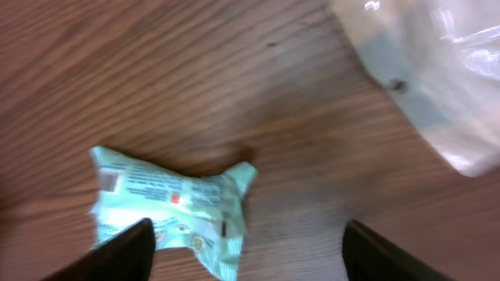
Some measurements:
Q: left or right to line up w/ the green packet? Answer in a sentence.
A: The lateral correction needed for the green packet is to the left.
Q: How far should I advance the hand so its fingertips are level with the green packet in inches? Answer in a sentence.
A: The fingertips would come level with the green packet after a forward move of 2.4 inches.
